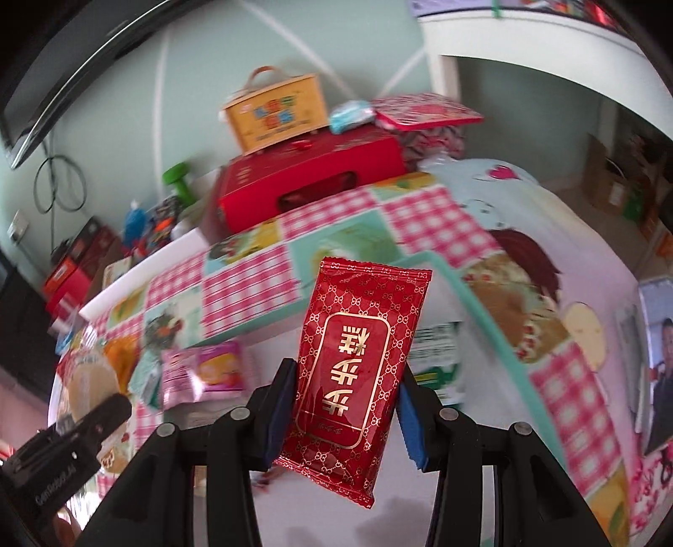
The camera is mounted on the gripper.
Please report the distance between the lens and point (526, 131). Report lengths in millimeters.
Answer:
about 611 mm
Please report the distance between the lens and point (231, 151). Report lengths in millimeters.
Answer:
about 543 mm
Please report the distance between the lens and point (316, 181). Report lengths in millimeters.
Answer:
about 417 mm
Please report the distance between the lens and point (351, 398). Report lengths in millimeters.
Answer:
about 104 mm
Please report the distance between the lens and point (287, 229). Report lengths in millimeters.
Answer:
about 323 mm
